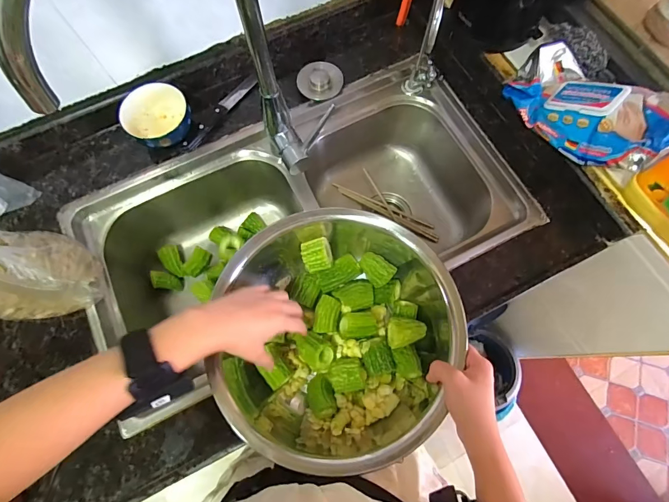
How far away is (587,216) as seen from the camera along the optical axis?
0.577m

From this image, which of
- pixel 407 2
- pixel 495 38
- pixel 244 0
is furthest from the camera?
pixel 407 2

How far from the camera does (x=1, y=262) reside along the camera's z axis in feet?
1.428

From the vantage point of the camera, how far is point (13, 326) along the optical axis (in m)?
0.521

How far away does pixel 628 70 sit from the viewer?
1.820ft

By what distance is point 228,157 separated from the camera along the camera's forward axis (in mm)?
641

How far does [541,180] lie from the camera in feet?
1.984

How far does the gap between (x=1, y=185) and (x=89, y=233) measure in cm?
13.8

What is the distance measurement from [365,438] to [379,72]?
2.045 ft

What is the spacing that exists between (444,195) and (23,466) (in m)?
0.740

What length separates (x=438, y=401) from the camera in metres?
0.407

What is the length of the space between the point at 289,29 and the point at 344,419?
646 mm

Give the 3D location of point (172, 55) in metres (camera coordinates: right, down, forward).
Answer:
(-0.269, -0.326, 0.592)

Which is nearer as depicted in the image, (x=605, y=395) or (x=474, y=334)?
(x=474, y=334)

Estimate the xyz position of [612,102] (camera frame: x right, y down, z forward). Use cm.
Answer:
(40.2, -21.5, 51.5)

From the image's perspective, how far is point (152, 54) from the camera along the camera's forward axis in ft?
1.898

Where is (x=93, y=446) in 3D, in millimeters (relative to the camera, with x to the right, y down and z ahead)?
(-332, 269, 489)

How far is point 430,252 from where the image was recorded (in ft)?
1.517

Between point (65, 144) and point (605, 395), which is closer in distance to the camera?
point (65, 144)

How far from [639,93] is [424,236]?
0.396 m

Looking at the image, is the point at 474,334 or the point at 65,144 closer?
the point at 65,144

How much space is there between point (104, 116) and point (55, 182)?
136mm

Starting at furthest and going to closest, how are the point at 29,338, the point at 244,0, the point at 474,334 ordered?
the point at 474,334 → the point at 29,338 → the point at 244,0
